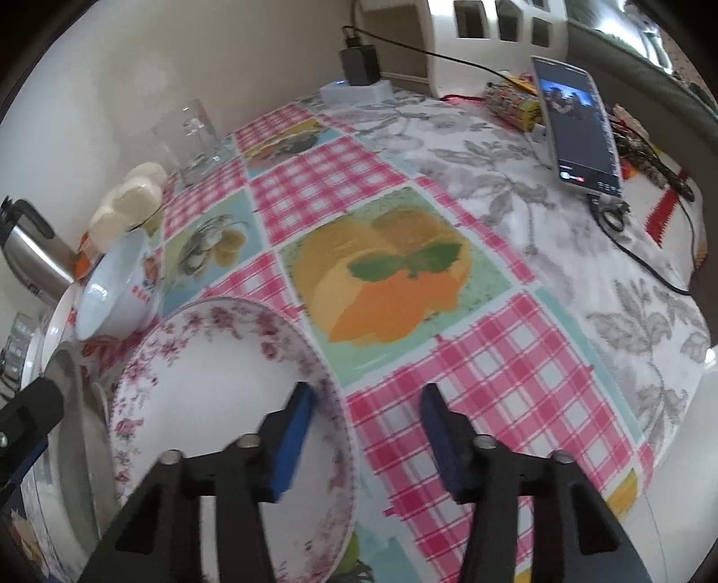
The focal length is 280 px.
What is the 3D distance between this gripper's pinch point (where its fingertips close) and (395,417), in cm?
1.9

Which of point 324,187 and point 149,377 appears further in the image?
point 324,187

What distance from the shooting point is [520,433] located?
10.6 centimetres

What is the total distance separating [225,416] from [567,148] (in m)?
0.32

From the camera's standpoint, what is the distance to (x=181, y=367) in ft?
0.51

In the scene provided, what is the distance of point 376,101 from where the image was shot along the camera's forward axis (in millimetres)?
317

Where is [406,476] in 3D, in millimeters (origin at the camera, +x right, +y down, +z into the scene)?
(20, 73, 110)

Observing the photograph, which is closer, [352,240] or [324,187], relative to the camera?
[352,240]

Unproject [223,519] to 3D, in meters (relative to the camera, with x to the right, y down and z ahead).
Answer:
(-0.032, 0.046, 0.044)

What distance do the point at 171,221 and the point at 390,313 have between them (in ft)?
0.99

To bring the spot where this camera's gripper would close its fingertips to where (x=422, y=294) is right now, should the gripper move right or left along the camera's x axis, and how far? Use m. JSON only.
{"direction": "right", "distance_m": 0.032}

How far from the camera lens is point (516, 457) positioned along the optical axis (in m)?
0.07

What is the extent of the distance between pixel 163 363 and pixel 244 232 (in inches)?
5.03

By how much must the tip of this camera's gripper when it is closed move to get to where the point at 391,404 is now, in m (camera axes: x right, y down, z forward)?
(0.012, 0.006, -0.001)

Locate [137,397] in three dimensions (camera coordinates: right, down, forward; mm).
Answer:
(-160, 58, 141)

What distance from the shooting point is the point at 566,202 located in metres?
0.17

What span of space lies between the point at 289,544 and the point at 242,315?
0.411 ft

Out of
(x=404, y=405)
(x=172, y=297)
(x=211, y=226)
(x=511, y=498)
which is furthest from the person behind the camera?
(x=211, y=226)

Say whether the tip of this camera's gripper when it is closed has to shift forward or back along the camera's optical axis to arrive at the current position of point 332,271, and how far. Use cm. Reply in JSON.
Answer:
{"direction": "forward", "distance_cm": 4.4}

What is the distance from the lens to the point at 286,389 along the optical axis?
0.14 metres

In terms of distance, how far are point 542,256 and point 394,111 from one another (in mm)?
281

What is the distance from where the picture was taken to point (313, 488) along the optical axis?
0.11 meters

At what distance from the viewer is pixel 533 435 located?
0.10 meters

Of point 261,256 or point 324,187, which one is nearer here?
point 261,256

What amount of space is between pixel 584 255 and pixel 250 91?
0.61 meters

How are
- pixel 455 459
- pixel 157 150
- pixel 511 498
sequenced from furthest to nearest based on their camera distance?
pixel 157 150, pixel 455 459, pixel 511 498

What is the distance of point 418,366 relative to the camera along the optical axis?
0.442 ft
